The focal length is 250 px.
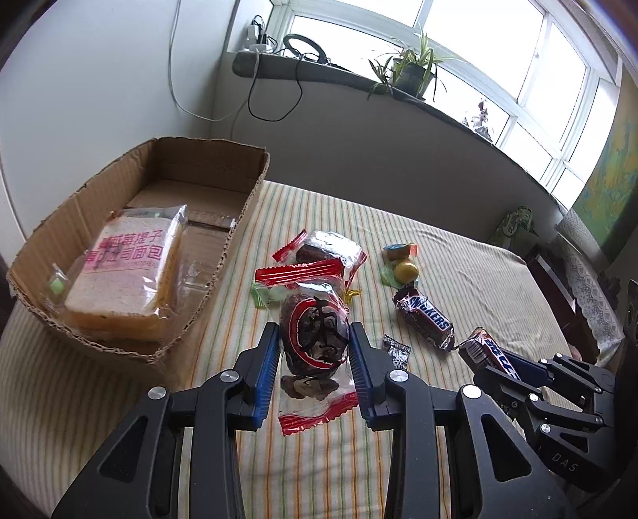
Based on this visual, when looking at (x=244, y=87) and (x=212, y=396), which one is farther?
(x=244, y=87)

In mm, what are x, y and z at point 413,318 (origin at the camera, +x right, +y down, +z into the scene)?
(91, 56, 220)

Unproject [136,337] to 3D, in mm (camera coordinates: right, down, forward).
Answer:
(-114, 48, 118)

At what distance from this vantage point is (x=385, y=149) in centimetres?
65.7

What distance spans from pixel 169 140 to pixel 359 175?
0.569 m

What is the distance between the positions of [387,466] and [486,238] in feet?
3.382

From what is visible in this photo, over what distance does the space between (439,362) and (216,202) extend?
0.960 feet

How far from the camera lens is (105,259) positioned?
0.421 ft

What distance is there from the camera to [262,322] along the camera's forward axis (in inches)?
7.22

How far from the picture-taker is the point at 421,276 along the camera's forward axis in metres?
0.284

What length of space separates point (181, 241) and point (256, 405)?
0.158 metres

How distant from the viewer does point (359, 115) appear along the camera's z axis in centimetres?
59.2

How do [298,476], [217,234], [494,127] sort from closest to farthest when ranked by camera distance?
[298,476] → [217,234] → [494,127]

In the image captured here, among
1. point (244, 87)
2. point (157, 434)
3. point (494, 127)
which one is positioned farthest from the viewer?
point (494, 127)

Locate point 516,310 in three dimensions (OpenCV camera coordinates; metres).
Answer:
(0.323, 0.080, 0.300)

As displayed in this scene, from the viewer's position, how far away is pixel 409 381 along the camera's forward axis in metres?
0.070

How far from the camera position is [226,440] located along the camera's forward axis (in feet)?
0.155

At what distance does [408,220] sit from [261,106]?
1.647 feet

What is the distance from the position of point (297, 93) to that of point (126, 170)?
0.513 m

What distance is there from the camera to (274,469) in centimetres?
10.6

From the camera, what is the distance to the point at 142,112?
275 millimetres

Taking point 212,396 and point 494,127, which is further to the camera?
point 494,127

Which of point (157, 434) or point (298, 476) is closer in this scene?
point (157, 434)
